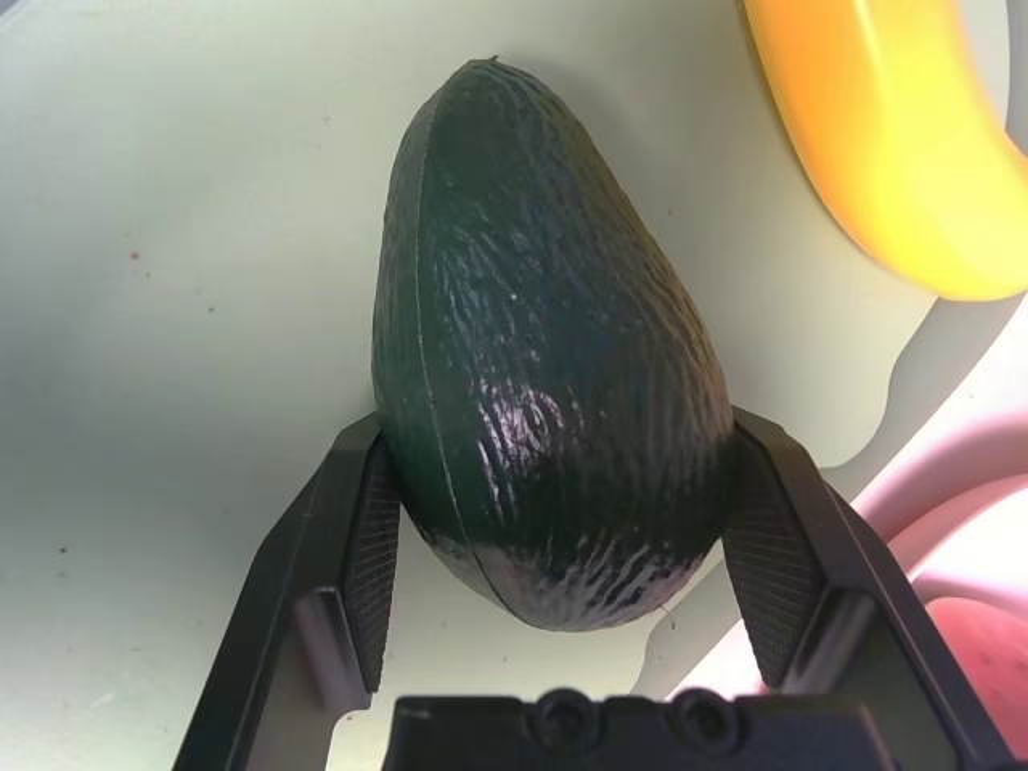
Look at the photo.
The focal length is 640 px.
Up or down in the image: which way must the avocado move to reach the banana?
up
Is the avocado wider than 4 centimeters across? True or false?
true
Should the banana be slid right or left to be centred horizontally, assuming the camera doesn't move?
left
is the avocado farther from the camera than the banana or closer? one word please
closer
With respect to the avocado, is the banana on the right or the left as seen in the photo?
right
